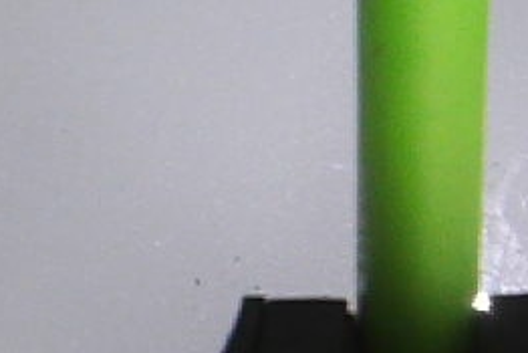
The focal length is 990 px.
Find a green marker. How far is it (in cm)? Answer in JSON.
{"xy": [422, 249], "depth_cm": 10.6}
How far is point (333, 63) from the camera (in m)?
0.346
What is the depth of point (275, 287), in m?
0.287
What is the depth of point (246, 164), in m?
0.316
